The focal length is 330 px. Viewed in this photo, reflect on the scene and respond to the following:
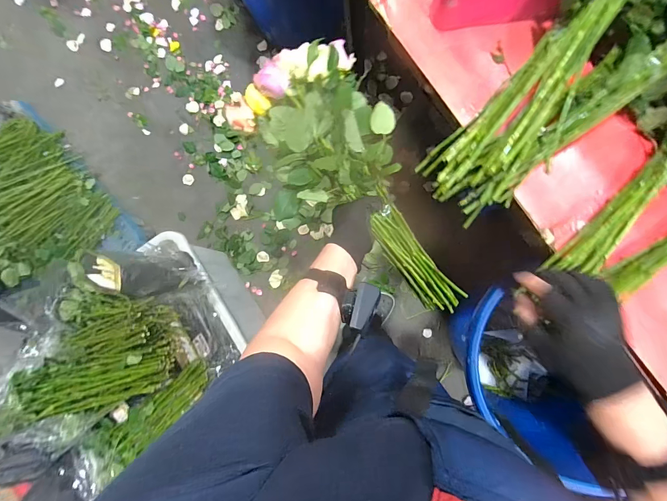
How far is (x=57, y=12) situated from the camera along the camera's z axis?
1652 millimetres

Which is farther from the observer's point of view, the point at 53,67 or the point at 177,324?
the point at 53,67

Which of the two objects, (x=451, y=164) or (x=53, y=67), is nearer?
(x=451, y=164)

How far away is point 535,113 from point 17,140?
1833 millimetres

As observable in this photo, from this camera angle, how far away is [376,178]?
0.538m

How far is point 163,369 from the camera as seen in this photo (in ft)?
2.410

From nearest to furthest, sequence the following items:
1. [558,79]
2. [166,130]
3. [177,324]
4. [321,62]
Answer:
[558,79] → [321,62] → [177,324] → [166,130]

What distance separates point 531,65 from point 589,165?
18.5 cm

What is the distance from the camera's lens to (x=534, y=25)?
530mm

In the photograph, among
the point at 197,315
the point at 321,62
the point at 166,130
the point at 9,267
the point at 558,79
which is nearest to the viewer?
the point at 558,79

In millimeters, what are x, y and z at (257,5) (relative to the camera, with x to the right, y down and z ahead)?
(-302, -973, 1306)

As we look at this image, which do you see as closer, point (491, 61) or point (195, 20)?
point (491, 61)

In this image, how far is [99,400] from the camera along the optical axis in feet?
2.452

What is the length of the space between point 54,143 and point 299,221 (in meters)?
1.038

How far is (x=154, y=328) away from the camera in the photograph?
0.754m

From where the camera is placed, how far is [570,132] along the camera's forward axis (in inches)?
18.19

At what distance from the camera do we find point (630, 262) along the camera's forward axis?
1.547 feet

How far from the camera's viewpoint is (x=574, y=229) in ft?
1.646

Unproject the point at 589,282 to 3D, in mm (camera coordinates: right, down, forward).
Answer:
(270, 33, 346)

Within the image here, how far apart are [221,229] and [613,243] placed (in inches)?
50.35

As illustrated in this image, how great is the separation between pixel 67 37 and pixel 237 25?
86.7 centimetres

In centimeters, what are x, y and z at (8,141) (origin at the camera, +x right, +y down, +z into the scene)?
(-132.0, -44.1, 132.7)

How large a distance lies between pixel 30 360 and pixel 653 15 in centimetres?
128.4
